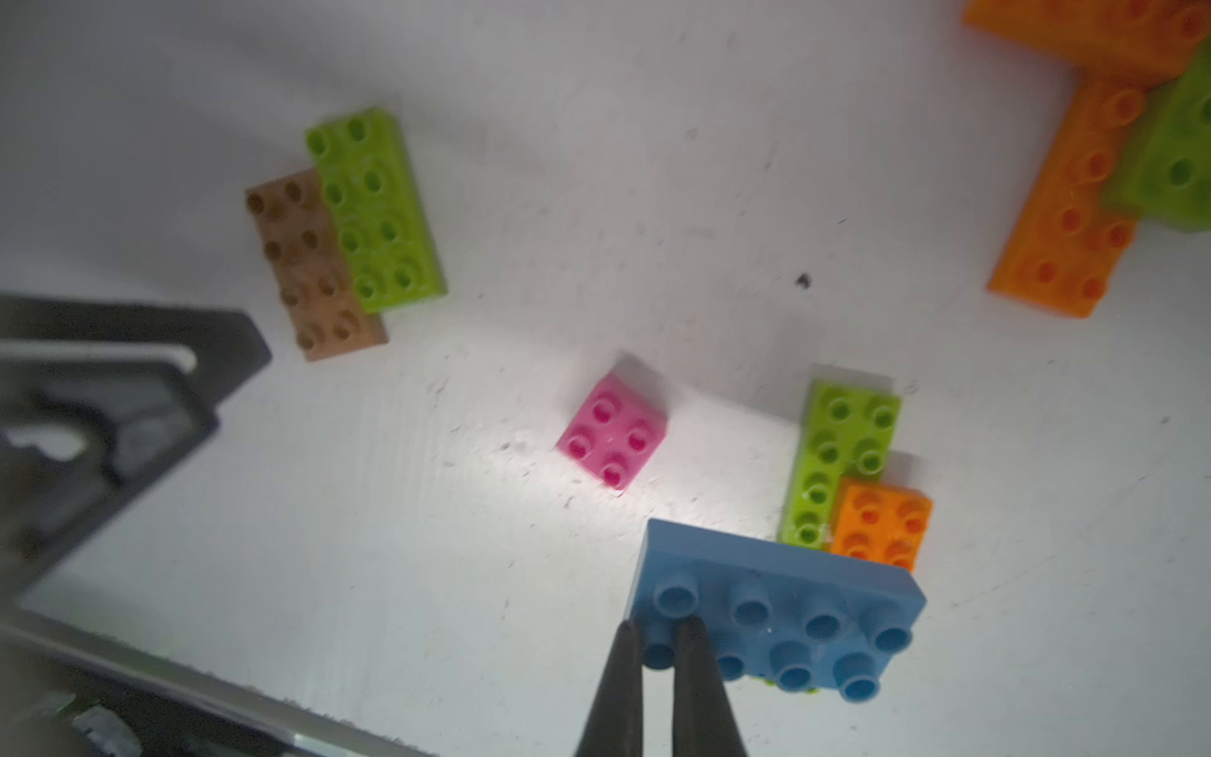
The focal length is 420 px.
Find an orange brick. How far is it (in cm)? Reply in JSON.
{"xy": [882, 525], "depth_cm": 16.1}
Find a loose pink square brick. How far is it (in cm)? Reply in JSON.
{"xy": [612, 433], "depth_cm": 15.9}
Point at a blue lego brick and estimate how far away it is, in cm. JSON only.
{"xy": [787, 610], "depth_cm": 8.8}
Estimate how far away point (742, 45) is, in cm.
14.1
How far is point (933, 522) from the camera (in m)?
0.175
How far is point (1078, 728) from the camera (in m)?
0.188
